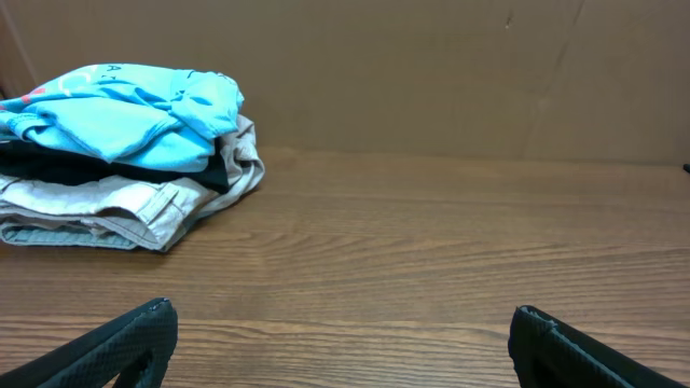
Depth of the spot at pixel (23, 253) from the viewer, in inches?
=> approx. 13.6 inches
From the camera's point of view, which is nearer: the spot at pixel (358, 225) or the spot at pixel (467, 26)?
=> the spot at pixel (358, 225)
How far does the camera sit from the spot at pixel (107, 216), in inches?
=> approx. 12.3 inches
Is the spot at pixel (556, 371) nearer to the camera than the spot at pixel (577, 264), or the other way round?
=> the spot at pixel (556, 371)
